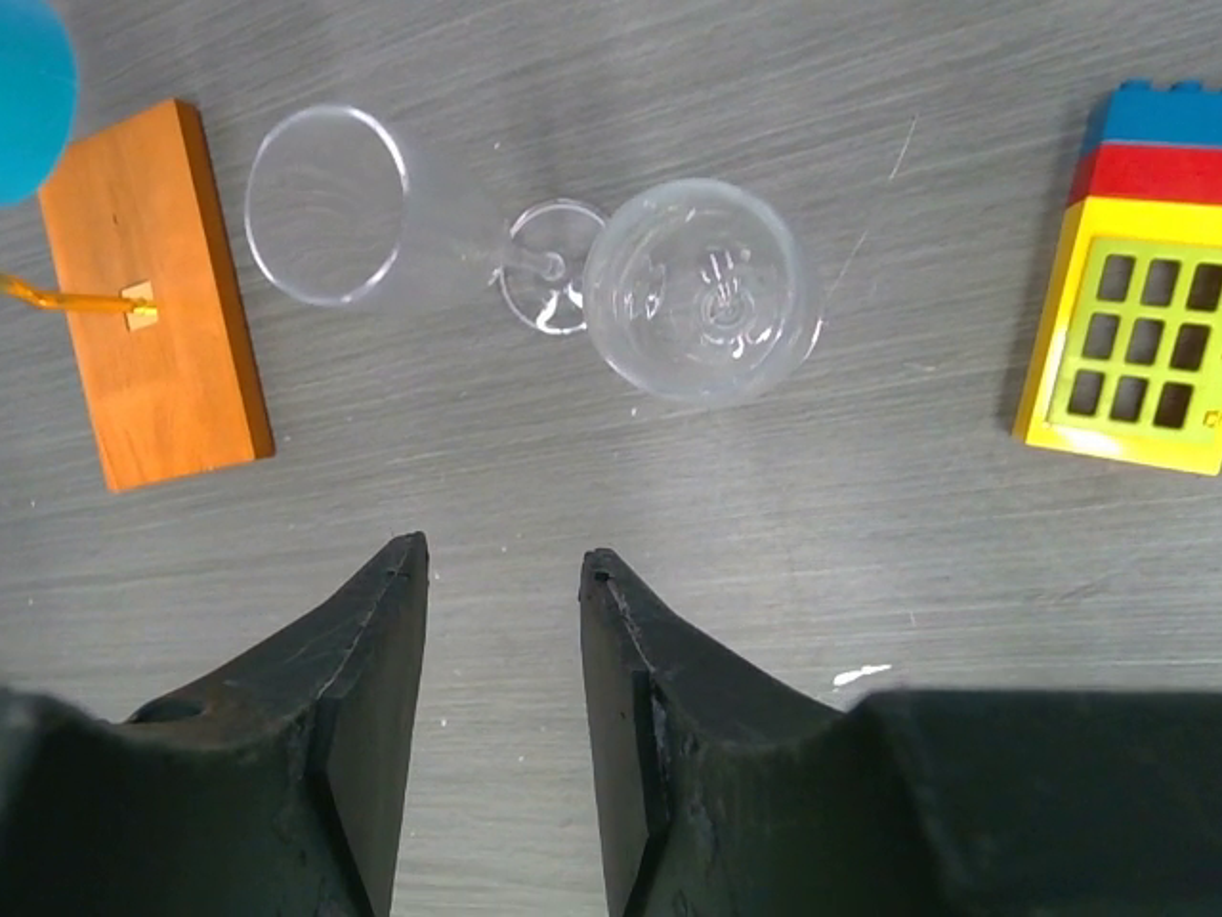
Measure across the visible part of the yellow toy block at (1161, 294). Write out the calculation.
True span ≈ 9.5 cm
Endpoints: (1122, 458), (1183, 204)
Apparent span = √((1183 − 1122)² + (458 − 204)²) = 261 px
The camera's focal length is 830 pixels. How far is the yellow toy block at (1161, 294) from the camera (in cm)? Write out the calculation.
Distance = focal length × true span / apparent span = 830 × 9.5 / 261 = 30.2 cm
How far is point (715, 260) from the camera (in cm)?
23.2
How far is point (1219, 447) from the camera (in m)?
0.302
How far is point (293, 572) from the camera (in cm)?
50.2
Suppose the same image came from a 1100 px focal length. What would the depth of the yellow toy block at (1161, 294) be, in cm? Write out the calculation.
Distance = focal length × true span / apparent span = 1100 × 9.5 / 261 = 40.0 cm
